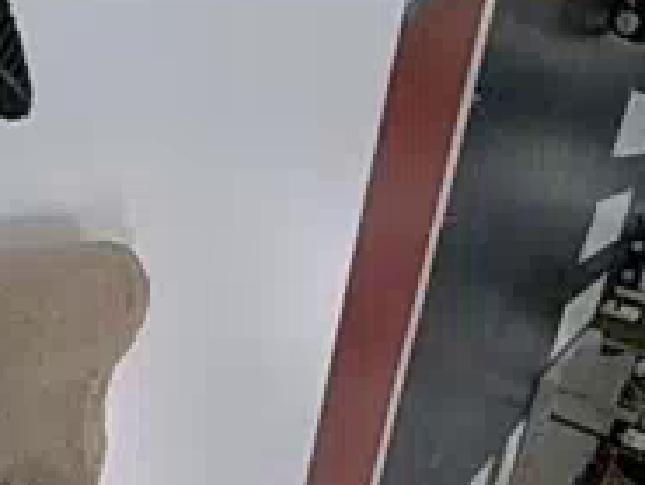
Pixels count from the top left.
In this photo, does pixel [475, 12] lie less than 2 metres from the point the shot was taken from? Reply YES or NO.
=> NO
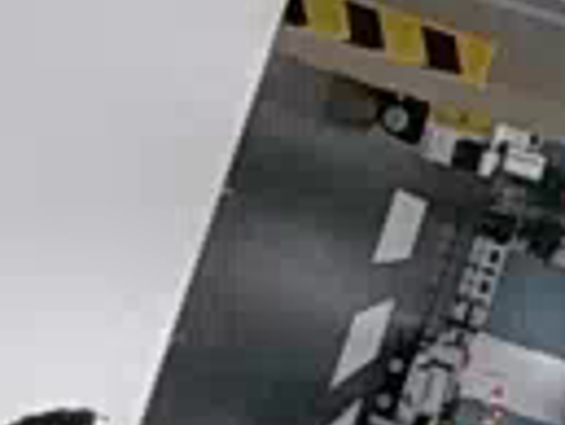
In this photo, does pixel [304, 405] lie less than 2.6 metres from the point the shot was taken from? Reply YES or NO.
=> NO
